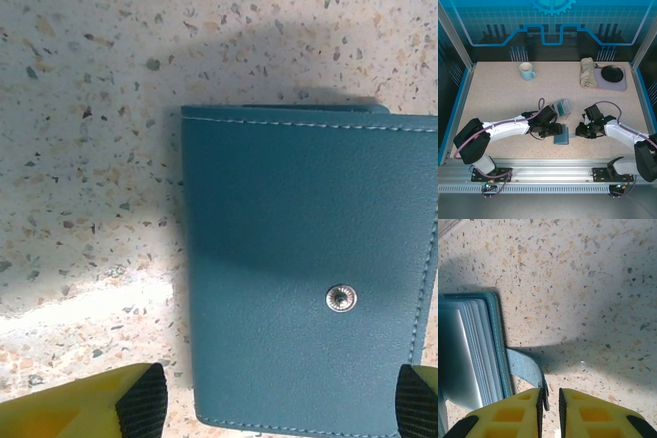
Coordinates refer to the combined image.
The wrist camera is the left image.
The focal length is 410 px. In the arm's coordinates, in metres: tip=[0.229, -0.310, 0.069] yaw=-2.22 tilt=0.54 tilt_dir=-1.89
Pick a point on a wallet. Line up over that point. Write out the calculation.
Wallet: pixel (306, 269)
Going straight down, the gripper lands at: (219, 314)
Offset right in the image: about 0.023 m
Offset up in the image: about 0.015 m
Image right, in the arm's axes = (cos(yaw), sin(yaw)) = (cos(-2.22), sin(-2.22)) = (-0.605, -0.797)
Image up, in the arm's axes = (-sin(yaw), cos(yaw)) = (0.797, -0.605)
Move = offset right * image right + offset up * image up = 0.023 * (-0.605, -0.797) + 0.015 * (0.797, -0.605) = (-0.002, -0.027) m
New position = tip + move = (0.229, -0.310) + (-0.002, -0.027) = (0.227, -0.337) m
Length of the move = sqrt((-0.002)^2 + (-0.027)^2) = 0.027 m
Lined up already (within 0.02 m)? 0.027 >= 0.02, so no
